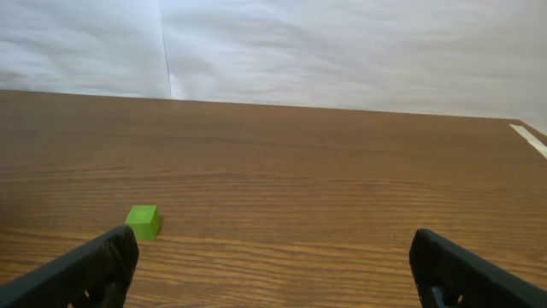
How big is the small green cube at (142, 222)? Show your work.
Real size ≈ 3.6 cm
Edges: (142, 205), (142, 239)
Size in the image = 239 − 205 = 34 px
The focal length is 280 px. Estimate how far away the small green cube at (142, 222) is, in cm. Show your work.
Distance = focal length × real size / size in the image = 280 × 3.6 / 34 = 29.6 cm
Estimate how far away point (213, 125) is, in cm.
54.1
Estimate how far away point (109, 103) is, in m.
0.603
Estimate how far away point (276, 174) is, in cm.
41.6
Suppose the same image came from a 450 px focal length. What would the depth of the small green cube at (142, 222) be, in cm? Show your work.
Distance = focal length × real size / size in the image = 450 × 3.6 / 34 = 47.6 cm
